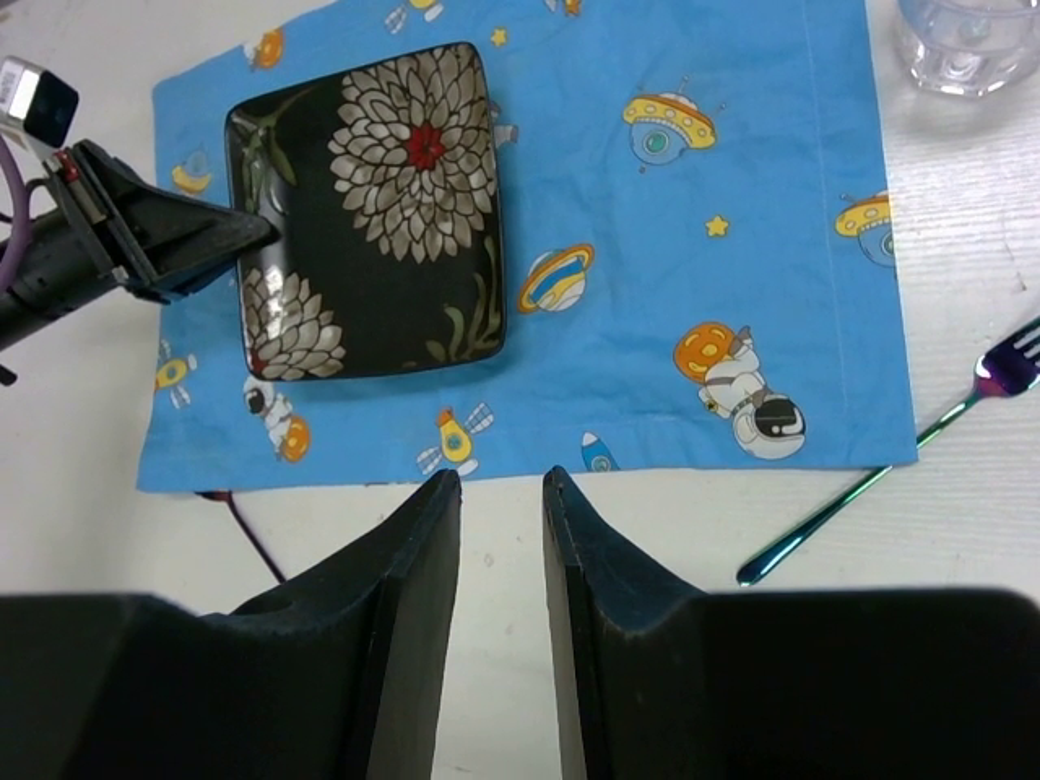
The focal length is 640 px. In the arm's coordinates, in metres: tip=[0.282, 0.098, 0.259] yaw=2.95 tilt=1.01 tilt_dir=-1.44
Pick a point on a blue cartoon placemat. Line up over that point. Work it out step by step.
Blue cartoon placemat: at (684, 244)
Where the gripper would land: (704, 450)
Gap right in the picture: about -0.006 m
Gap up in the picture: about 0.115 m
Picture right, in the arm's axes = (cos(yaw), sin(yaw)) = (cos(2.95), sin(2.95)) = (-0.982, 0.190)
Picture up, in the arm's axes = (-sin(yaw), cos(yaw)) = (-0.190, -0.982)
Move = gap right * picture right + gap up * picture up = -0.006 * (-0.982, 0.190) + 0.115 * (-0.190, -0.982) = (-0.016, -0.114) m
New position = tip + move = (0.282, 0.098) + (-0.016, -0.114) = (0.266, -0.016) m
Distance to move = sqrt((-0.016)^2 + (-0.114)^2) = 0.115 m
Lined up before moving (within 0.02 m)? 0.115 >= 0.02, so no
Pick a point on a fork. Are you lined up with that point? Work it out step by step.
Fork: at (831, 509)
Where the gripper would land: (704, 450)
Gap right in the picture: about 0.063 m
Gap up in the picture: about -0.031 m
Picture right, in the arm's axes = (cos(yaw), sin(yaw)) = (cos(2.95), sin(2.95)) = (-0.982, 0.190)
Picture up, in the arm's axes = (-sin(yaw), cos(yaw)) = (-0.190, -0.982)
Move = gap right * picture right + gap up * picture up = 0.063 * (-0.982, 0.190) + (-0.031) * (-0.190, -0.982) = (-0.056, 0.042) m
New position = tip + move = (0.282, 0.098) + (-0.056, 0.042) = (0.226, 0.140) m
Distance to move = sqrt((-0.056)^2 + 0.042^2) = 0.070 m
Lined up (within 0.02 m)? 0.070 >= 0.02, so no
